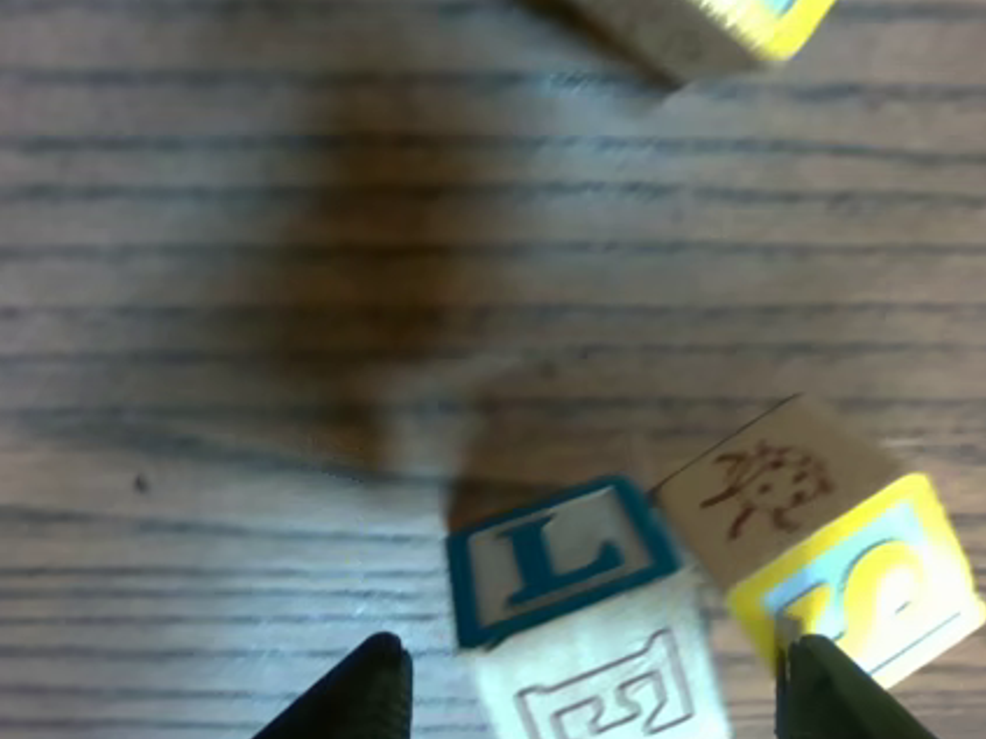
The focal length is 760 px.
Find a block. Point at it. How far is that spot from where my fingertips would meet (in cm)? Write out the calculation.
Where the fingertips would meet: at (582, 676), depth ≈ 9.5 cm
Block: at (583, 649), depth ≈ 9.1 cm
Forward = object depth − fingertip depth = 9.1 − 9.5 = -0.4 cm
Right of the fingertips ≈ 0.0 cm
Down from the fingertips ≈ -0.5 cm
Total distance = √(forward² + right² + down²) = √((-0.4)² + 0.0² + (-0.5)²) = 0.6 cm
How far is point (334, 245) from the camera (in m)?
0.10
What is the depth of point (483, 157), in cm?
10.0
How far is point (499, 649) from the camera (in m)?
0.09
